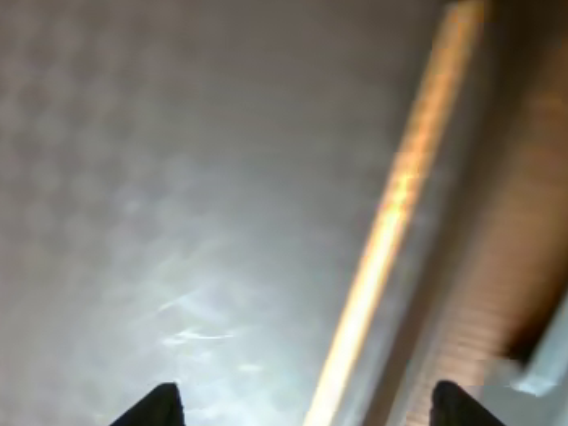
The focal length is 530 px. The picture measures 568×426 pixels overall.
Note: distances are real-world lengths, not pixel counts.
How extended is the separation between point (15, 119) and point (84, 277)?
0.217ft

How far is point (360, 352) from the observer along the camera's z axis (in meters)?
0.201

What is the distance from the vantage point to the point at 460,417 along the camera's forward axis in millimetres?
77

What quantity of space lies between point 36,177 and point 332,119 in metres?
0.116

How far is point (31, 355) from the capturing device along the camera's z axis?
0.223m

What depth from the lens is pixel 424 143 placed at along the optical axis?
7.13 inches

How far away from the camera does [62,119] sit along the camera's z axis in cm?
20.0

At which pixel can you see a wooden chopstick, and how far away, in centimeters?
(392,237), 18.9 centimeters

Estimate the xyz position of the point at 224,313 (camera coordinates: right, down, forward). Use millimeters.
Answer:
(-23, 40, 206)

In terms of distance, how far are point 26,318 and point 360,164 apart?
0.496 feet

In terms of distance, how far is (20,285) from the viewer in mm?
217

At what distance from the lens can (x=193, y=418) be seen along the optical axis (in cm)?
21.8

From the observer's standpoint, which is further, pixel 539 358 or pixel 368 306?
pixel 368 306

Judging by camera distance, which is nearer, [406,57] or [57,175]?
[406,57]

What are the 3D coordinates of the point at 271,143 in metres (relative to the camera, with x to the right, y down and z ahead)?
(-0.004, -0.025, 0.190)

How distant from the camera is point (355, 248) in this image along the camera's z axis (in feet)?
0.634

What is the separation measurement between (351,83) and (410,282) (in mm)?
75
